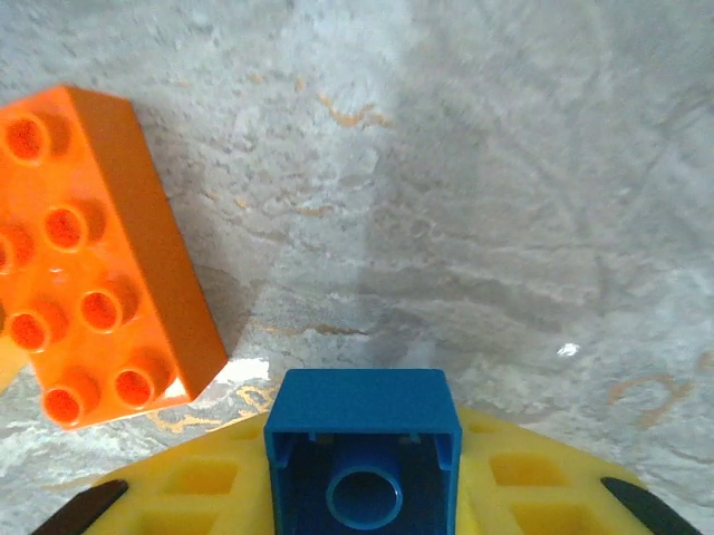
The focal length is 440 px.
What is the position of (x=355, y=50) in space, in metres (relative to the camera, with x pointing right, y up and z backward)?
(-0.001, 0.044, -0.087)

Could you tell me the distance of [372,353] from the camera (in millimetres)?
101

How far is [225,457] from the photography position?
0.233 feet

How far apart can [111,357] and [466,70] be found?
0.09 m

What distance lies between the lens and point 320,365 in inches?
4.06

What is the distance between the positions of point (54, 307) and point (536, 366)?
0.331ft

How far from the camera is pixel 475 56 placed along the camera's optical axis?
85 millimetres

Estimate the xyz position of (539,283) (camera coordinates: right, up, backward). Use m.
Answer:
(0.039, -0.003, -0.094)

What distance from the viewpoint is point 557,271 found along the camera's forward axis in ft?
0.30

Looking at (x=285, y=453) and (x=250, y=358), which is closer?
(x=285, y=453)

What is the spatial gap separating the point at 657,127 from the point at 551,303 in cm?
4.0

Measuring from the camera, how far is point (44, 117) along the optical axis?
0.07 meters

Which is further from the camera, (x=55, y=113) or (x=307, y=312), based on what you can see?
(x=307, y=312)

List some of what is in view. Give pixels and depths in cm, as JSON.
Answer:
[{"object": "table", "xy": [502, 167], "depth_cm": 8.9}, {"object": "blue brick", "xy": [363, 446], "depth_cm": 7.9}]

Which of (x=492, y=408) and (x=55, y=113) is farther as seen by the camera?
(x=492, y=408)

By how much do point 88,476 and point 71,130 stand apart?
0.09 metres

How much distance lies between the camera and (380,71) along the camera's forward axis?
8.7 centimetres

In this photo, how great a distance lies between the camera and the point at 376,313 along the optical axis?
99 millimetres
